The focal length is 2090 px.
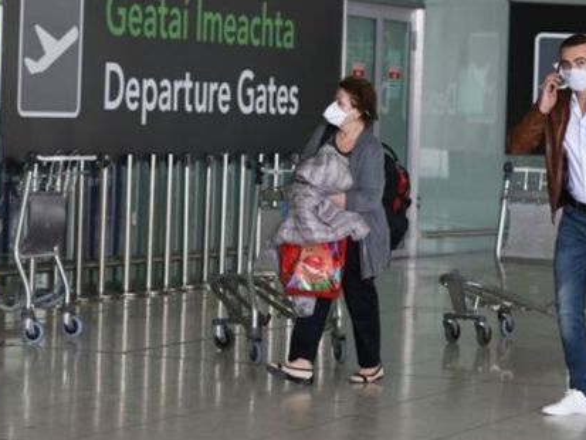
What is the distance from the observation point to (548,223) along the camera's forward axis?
498 inches

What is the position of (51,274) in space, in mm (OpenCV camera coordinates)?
(-1677, 380, 14519)

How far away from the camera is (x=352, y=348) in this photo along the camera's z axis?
12.3 metres

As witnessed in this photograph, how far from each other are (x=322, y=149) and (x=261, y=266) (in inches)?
43.1

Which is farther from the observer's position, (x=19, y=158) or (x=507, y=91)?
(x=507, y=91)

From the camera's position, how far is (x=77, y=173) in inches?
508

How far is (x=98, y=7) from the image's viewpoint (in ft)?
47.9

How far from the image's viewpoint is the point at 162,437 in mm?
8711

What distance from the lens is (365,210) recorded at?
10.5 metres

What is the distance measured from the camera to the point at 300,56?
682 inches

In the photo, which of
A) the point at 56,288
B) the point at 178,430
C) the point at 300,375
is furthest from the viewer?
the point at 56,288

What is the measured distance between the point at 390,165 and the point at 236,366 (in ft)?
4.47

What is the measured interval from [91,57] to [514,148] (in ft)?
18.4

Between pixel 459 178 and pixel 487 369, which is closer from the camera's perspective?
pixel 487 369

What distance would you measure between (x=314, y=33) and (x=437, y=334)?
492 cm

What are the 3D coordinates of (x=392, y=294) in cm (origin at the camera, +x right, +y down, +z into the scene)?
(76, 57, 1600)

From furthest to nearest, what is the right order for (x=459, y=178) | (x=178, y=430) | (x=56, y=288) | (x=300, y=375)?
(x=459, y=178)
(x=56, y=288)
(x=300, y=375)
(x=178, y=430)

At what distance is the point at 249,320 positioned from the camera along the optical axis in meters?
11.6

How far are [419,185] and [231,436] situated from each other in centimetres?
1126

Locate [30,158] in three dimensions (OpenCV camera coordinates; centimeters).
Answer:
(-168, -40, 1337)

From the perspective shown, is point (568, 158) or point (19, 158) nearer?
point (568, 158)

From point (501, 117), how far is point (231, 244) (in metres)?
5.03

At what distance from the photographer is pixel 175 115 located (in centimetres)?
1564
